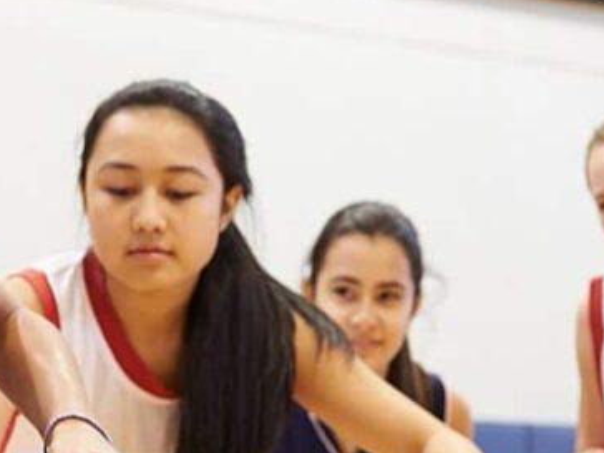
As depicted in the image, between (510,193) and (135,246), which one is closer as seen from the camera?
(135,246)

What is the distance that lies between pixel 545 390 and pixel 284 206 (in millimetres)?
1118

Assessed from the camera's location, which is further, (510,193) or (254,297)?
(510,193)

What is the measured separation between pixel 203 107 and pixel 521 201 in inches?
112

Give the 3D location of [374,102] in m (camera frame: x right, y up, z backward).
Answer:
(0.24, 0.41, -5.15)

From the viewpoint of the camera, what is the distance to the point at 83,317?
104 inches

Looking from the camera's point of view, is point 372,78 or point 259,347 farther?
point 372,78

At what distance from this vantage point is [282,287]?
2.65m

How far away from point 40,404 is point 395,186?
11.3 feet

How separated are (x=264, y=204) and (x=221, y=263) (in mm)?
2217

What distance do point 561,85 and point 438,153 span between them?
0.59 metres

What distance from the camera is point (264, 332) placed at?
2.52 m

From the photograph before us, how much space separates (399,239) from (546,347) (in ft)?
5.57

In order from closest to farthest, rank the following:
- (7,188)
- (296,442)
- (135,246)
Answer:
1. (135,246)
2. (296,442)
3. (7,188)

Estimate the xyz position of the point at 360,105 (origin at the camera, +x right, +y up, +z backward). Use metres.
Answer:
(0.19, 0.40, -5.12)

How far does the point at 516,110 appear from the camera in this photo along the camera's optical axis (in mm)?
5420

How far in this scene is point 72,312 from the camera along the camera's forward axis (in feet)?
8.68

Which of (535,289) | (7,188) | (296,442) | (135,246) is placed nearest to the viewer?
(135,246)

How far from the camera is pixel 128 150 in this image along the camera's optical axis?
2.61 metres

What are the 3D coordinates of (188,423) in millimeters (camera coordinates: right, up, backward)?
(-190, -330, -2535)

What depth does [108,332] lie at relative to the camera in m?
2.61

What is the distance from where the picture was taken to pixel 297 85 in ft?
16.5

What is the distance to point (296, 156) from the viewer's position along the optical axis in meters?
4.96
